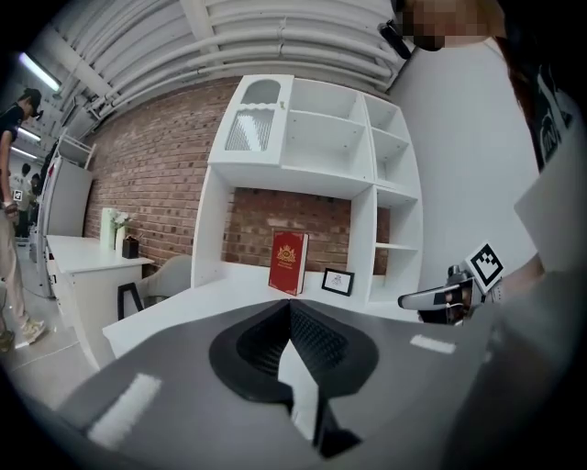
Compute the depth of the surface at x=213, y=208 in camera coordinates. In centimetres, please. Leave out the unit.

57.1

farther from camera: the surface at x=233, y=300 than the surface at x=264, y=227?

No.

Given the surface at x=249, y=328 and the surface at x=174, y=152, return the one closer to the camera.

surface at x=249, y=328

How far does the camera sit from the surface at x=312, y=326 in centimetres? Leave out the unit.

7.8

